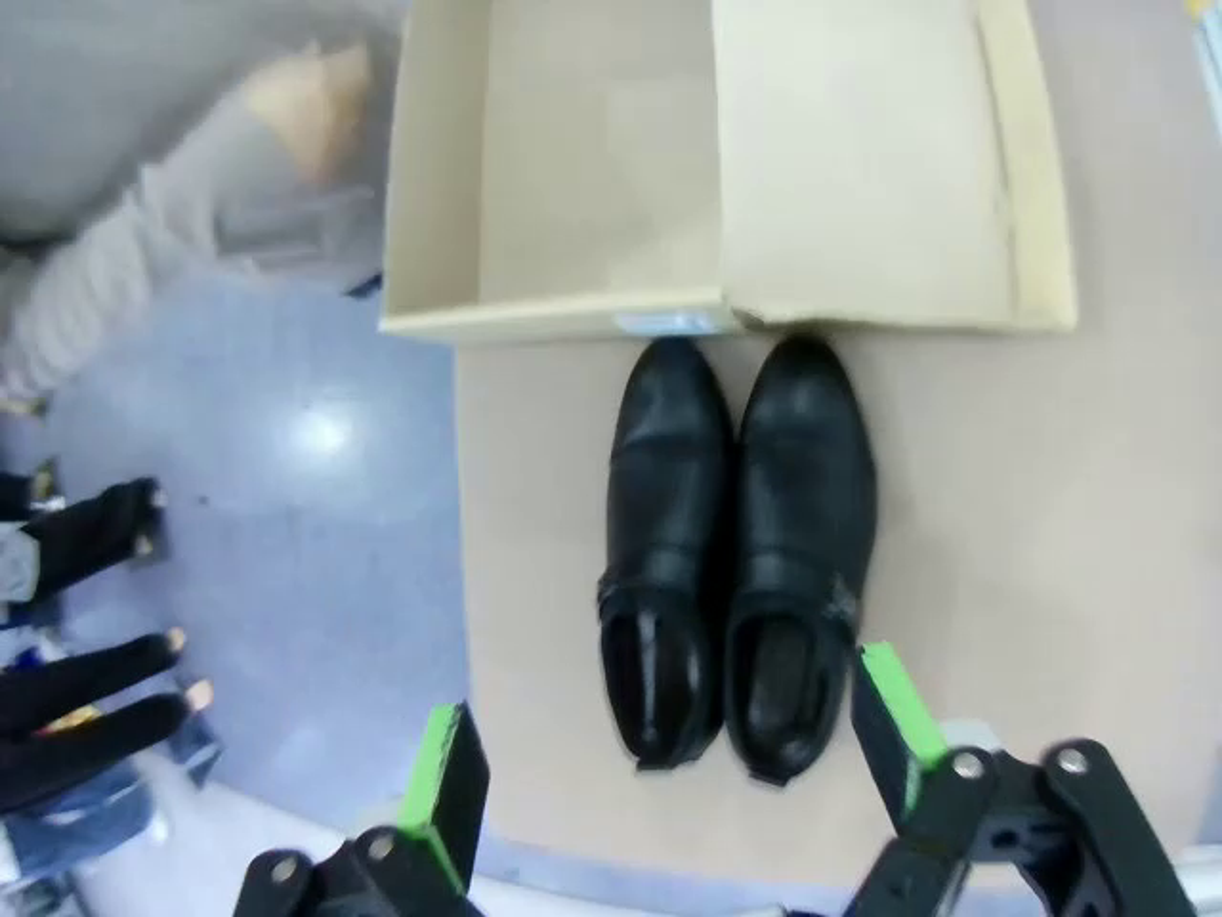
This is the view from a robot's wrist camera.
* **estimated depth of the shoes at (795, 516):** 15 inches.
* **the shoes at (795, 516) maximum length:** 11 inches.
